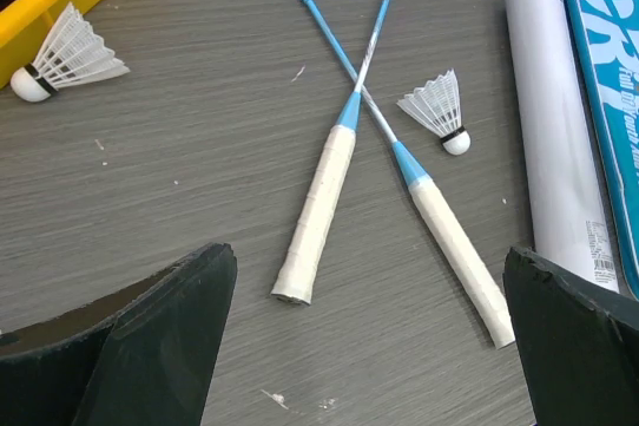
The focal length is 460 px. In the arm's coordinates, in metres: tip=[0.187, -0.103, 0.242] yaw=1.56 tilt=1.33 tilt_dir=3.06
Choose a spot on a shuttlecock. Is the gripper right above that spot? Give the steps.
Shuttlecock: at (74, 58)
Spot straight below the gripper: (285, 346)
Offset right in the image ≈ -0.181 m
Offset up in the image ≈ 0.198 m
Image right, in the arm's axes = (cos(yaw), sin(yaw)) = (cos(1.56), sin(1.56)) = (0.011, 1.000)
Image up, in the arm's axes = (-sin(yaw), cos(yaw)) = (-1.000, 0.011)
Move = offset right × image right + offset up × image up = -0.181 × (0.011, 1.000) + 0.198 × (-1.000, 0.011) = (-0.200, -0.179) m
Target = tip + move = (0.187, -0.103) + (-0.200, -0.179) = (-0.013, -0.282) m
Length of the move = √((-0.200)² + (-0.179)²) = 0.268 m
Lined up (within 0.02 m)? 0.268 ≥ 0.02, so no
